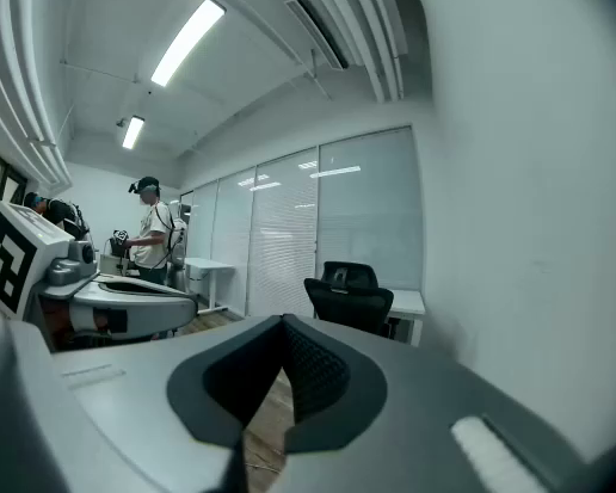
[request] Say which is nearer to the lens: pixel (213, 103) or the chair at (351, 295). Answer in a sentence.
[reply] Looking at pixel (213, 103) and the chair at (351, 295), the camera sits closer to the chair at (351, 295).
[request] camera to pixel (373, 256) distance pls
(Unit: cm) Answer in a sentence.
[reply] In this image, the depth of pixel (373, 256) is roughly 182.4 centimetres.
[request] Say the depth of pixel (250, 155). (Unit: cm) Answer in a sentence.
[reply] Pixel (250, 155) is at a depth of 275.0 centimetres.
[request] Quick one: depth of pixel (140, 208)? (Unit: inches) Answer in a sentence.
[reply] From where the picture was taken, pixel (140, 208) is about 129.9 inches away.
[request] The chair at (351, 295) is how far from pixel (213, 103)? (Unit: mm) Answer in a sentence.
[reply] In the real scene, pixel (213, 103) and the chair at (351, 295) are separated by 3491 millimetres, point to point.
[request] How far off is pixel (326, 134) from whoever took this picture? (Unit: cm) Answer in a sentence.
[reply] The z-distance from the camera to pixel (326, 134) is 207.0 centimetres.
